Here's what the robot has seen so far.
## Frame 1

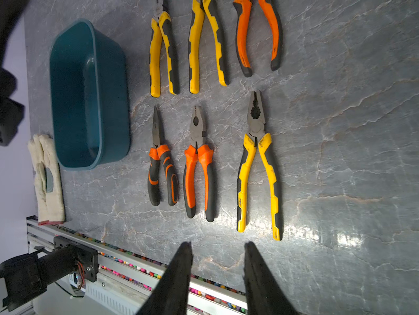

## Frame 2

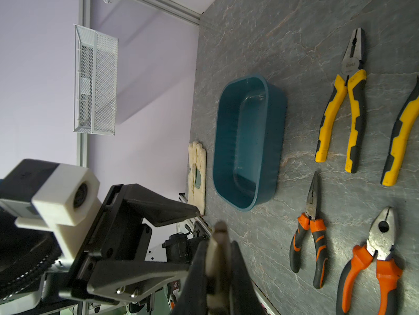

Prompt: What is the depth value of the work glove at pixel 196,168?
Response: about 66.7 cm

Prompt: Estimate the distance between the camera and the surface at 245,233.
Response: about 43.1 cm

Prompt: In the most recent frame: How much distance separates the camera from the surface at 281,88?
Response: about 34.1 cm

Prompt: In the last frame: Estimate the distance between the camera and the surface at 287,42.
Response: about 33.0 cm

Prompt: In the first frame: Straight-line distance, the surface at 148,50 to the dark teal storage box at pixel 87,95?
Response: about 18.8 cm

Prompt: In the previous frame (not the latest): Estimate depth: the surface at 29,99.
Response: about 57.7 cm

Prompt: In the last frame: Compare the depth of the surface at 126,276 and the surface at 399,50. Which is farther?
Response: the surface at 399,50

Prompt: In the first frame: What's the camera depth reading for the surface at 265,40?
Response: about 22.4 cm

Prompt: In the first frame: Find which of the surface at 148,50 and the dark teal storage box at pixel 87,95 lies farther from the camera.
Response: the dark teal storage box at pixel 87,95

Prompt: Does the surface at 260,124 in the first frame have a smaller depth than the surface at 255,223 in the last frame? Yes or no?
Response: yes

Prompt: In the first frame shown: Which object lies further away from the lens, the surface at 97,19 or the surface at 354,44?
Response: the surface at 97,19

